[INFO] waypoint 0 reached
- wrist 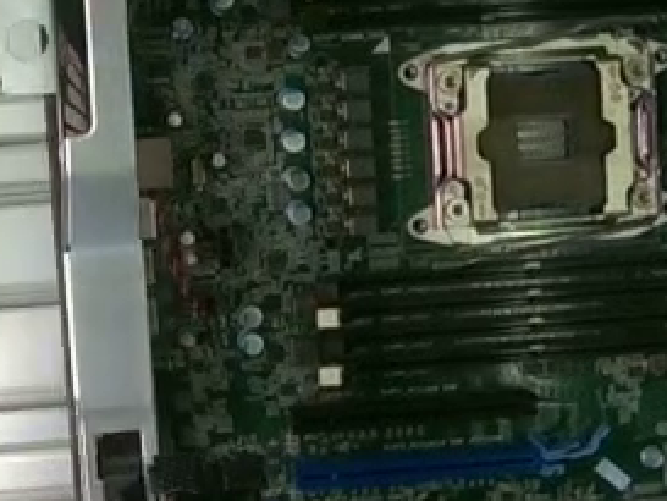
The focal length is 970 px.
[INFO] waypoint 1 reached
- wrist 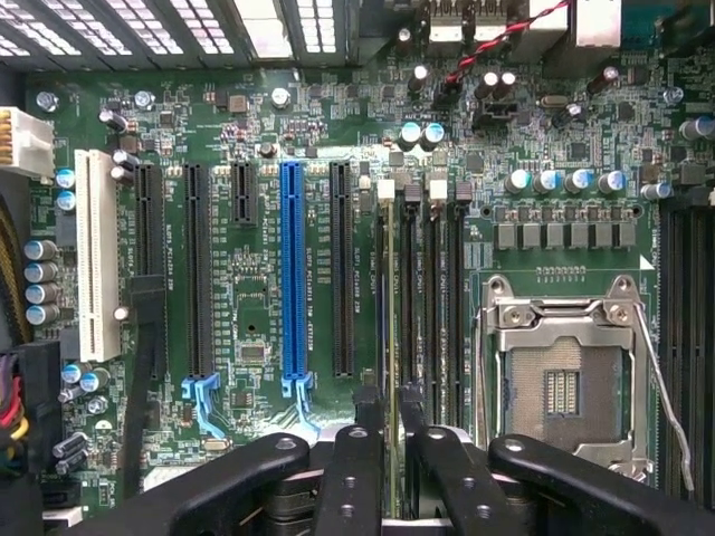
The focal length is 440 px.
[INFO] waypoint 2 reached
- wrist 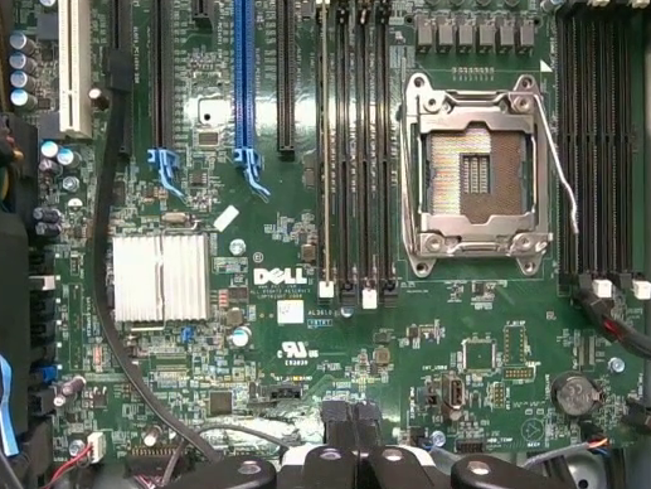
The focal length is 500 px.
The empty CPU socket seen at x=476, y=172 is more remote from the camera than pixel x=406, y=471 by 6.2 in.
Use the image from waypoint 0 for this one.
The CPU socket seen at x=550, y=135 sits 14.6 in from the camera.
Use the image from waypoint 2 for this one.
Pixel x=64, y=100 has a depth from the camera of 9.2 in.
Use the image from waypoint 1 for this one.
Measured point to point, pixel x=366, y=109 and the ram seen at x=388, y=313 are 3.5 in apart.
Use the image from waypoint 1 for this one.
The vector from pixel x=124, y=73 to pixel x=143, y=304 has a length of 4.0 in.
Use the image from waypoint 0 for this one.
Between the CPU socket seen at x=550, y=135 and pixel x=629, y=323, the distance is 3.0 in.
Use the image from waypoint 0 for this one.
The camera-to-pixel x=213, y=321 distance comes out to 13.9 in.
